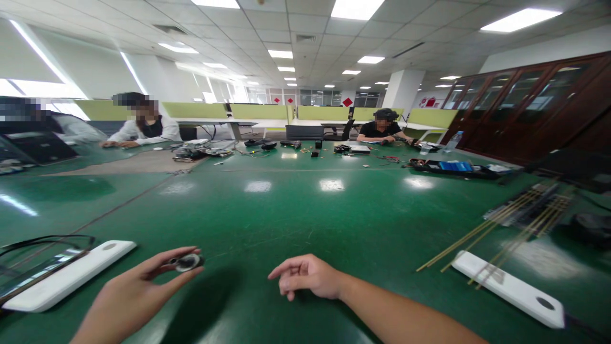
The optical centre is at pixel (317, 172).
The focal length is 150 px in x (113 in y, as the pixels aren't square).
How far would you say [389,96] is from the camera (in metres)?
5.42

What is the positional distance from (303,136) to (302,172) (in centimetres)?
112.1

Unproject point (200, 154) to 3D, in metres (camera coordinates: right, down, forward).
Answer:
(-0.785, -0.164, 0.998)

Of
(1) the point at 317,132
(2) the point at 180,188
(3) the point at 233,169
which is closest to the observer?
(2) the point at 180,188

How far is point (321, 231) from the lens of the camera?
0.45 meters

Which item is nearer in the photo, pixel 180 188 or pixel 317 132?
pixel 180 188

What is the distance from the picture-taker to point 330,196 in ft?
2.05

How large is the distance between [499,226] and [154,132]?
253.9cm

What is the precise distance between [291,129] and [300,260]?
170.4cm

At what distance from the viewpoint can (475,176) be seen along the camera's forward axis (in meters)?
0.84

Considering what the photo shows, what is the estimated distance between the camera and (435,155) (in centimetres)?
126.0

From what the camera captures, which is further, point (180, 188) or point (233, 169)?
point (233, 169)

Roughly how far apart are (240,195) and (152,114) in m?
1.56

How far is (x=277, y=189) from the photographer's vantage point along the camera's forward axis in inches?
26.15

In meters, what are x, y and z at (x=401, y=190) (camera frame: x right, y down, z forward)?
(0.393, 0.111, 0.687)

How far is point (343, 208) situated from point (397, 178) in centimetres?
43.7

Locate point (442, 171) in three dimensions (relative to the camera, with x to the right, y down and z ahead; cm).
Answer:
(74.2, -0.8, 87.6)

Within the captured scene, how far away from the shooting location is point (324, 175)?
0.81m

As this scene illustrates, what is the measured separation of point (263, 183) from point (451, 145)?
1.62 m

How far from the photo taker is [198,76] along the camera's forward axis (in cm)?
622.1

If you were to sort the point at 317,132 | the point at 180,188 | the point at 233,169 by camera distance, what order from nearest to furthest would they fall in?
the point at 180,188 → the point at 233,169 → the point at 317,132

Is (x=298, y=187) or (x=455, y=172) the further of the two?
(x=455, y=172)

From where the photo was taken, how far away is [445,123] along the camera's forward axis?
9.760ft
